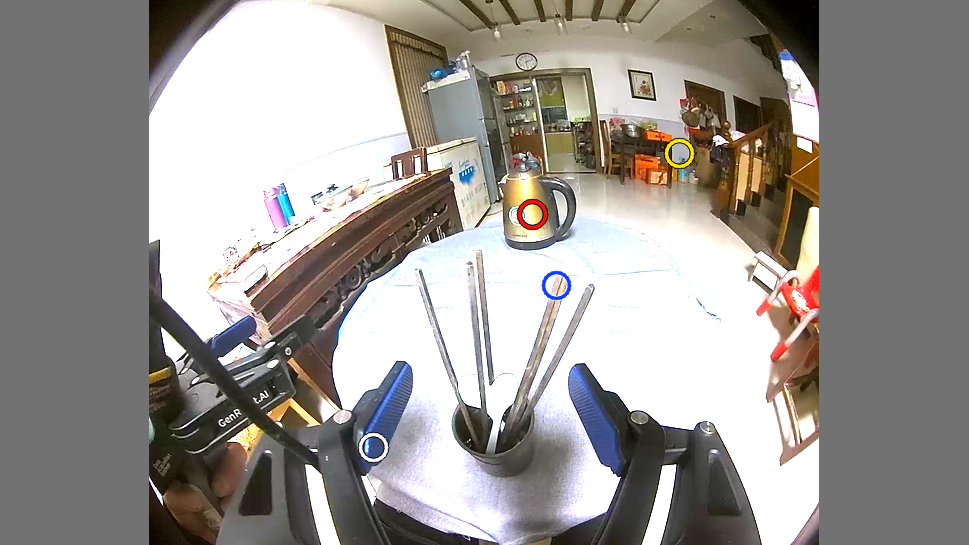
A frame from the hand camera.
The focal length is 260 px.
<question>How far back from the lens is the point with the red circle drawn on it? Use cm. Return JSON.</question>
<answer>{"value_cm": 63.9}</answer>
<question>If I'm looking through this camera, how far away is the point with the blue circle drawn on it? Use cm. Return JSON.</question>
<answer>{"value_cm": 20.9}</answer>
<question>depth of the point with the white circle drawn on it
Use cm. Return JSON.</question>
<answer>{"value_cm": 7.6}</answer>
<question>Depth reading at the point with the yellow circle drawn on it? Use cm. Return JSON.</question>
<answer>{"value_cm": 314.2}</answer>
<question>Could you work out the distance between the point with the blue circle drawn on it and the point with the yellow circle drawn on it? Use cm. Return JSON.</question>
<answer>{"value_cm": 516.1}</answer>
